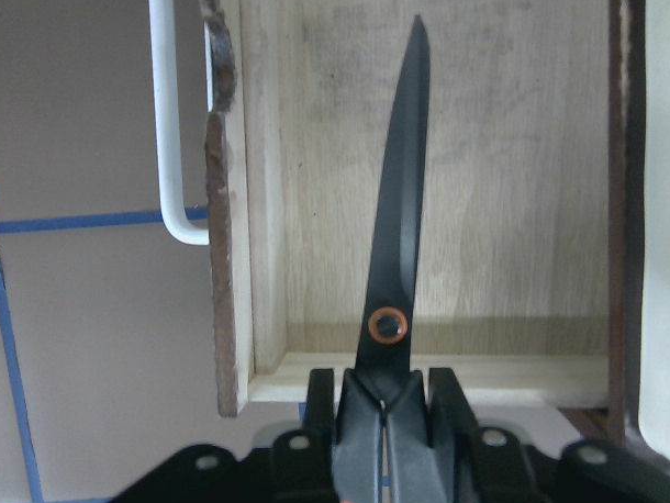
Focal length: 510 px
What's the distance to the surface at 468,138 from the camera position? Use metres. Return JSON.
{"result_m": 0.274}
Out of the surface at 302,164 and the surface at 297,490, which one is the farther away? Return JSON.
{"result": "surface at 302,164"}
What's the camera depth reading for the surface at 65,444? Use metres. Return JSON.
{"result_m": 0.422}
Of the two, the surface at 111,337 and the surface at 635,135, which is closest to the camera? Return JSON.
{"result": "surface at 635,135"}
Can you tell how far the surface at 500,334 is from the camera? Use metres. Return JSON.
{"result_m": 0.282}
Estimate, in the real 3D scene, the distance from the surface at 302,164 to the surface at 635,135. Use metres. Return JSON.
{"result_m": 0.159}
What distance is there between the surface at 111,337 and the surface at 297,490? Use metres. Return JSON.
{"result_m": 0.369}
